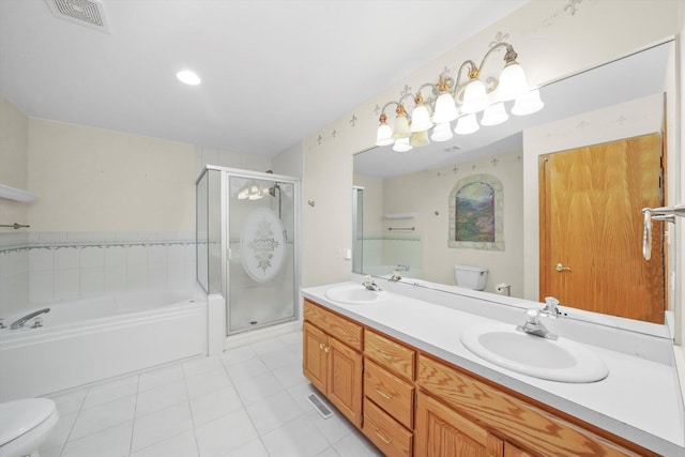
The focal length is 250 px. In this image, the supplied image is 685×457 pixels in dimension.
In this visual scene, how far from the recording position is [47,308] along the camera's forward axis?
2.25 meters

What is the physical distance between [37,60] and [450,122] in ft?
8.79

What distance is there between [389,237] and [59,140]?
133 inches

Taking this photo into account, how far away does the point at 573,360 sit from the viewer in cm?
91

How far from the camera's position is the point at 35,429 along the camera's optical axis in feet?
3.71

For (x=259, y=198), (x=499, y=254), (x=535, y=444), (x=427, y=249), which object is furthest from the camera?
(x=259, y=198)

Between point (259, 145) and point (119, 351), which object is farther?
point (259, 145)

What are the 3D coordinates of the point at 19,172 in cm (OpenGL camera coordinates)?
(-291, 50, -228)

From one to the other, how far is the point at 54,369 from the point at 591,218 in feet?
11.2

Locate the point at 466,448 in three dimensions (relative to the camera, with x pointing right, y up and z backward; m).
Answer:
(0.45, -0.80, -0.91)

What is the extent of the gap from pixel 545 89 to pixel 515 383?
4.18 ft

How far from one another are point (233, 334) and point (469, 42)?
314cm

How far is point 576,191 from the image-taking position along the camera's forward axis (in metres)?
1.11

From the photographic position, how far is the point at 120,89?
1991 mm

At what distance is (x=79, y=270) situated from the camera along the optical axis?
103 inches

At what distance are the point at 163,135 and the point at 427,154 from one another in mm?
2959

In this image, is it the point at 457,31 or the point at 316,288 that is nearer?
the point at 457,31

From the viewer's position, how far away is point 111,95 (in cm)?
208

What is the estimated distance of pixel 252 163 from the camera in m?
3.67

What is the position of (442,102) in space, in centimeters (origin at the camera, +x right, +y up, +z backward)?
(56, 71, -143)

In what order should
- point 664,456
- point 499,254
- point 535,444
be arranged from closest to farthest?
1. point 664,456
2. point 535,444
3. point 499,254

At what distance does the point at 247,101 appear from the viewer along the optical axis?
219 centimetres

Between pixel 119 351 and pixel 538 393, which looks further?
pixel 119 351
